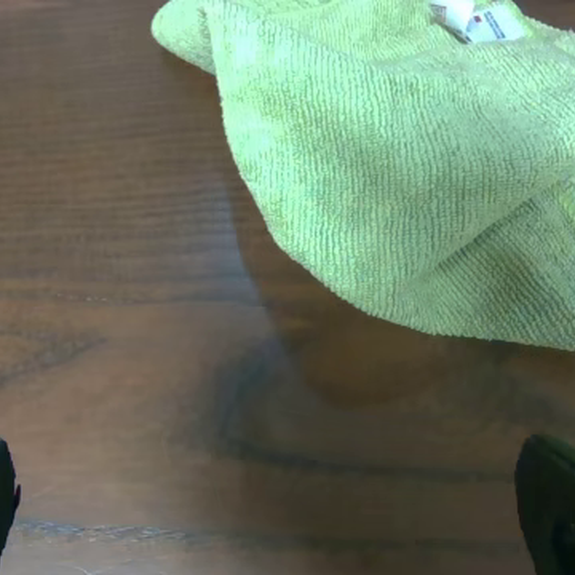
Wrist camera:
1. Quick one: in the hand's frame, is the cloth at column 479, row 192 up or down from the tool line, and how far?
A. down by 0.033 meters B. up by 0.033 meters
B
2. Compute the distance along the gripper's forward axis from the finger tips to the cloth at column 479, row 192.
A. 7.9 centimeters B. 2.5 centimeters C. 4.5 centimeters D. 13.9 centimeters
A
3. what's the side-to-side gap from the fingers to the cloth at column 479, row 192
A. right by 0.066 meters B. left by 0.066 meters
A
